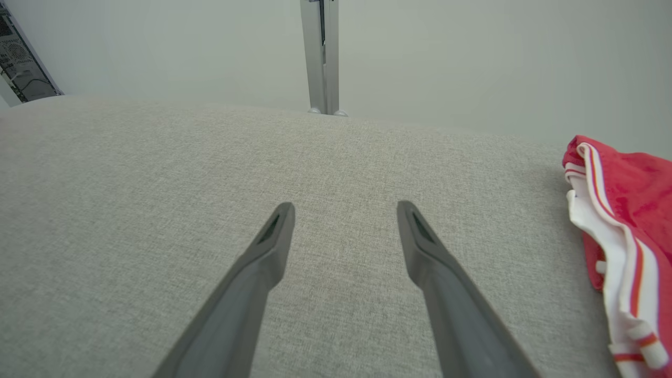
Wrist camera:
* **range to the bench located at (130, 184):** 22.6 centimetres
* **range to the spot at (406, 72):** 55.2 centimetres
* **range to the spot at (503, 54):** 48.3 centimetres
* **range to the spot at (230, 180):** 22.9 centimetres
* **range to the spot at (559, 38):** 44.3 centimetres
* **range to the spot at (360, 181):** 22.8 centimetres
